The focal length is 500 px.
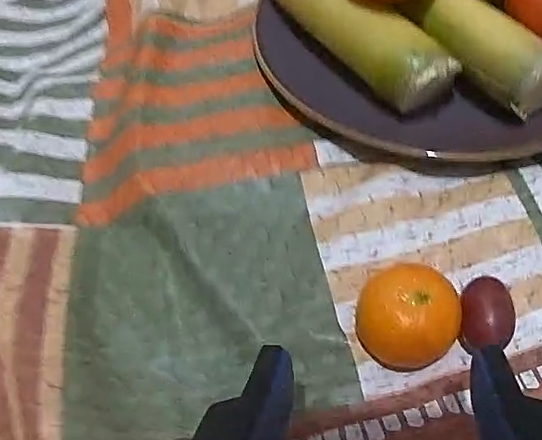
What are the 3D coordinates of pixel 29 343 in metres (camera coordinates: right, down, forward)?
(-0.094, 0.045, 0.169)

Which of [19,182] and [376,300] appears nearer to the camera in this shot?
[376,300]

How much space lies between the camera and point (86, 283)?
0.194 meters

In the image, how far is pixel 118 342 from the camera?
179 millimetres

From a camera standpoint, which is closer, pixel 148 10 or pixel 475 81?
pixel 475 81

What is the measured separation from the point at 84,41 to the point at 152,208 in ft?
0.492

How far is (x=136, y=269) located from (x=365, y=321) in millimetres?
96

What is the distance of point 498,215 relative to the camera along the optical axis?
0.181 meters

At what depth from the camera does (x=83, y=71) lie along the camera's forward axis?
0.265 m

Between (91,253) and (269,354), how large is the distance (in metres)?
0.118

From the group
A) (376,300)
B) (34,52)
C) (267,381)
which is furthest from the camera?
(34,52)

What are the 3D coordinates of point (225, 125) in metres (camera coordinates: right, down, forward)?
(-0.021, -0.042, 0.221)

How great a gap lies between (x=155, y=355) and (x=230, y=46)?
0.512ft

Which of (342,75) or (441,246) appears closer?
(441,246)

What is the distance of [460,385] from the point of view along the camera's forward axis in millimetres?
150

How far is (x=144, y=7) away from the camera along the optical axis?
264mm

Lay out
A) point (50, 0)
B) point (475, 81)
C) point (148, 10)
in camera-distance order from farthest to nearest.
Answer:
point (50, 0) → point (148, 10) → point (475, 81)

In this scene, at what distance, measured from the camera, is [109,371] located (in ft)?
0.555

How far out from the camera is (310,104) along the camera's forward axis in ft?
0.695

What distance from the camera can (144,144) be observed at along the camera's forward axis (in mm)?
219

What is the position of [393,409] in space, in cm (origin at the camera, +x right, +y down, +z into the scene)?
(3.8, 6.2, 15.0)

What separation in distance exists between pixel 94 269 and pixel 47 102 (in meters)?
0.105
